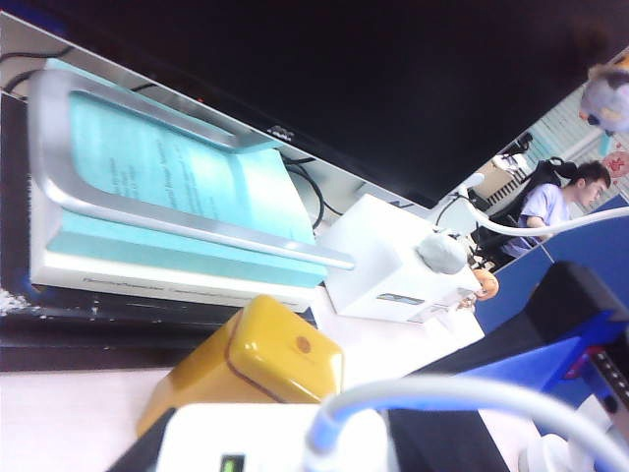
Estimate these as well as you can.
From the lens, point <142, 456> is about 7.9 cm away.
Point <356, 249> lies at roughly 60.1 cm from the camera.
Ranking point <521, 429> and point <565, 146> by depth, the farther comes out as point <565, 146>.
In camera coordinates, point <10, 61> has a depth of 40.6 cm.
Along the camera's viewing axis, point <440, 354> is 74.9 cm out.
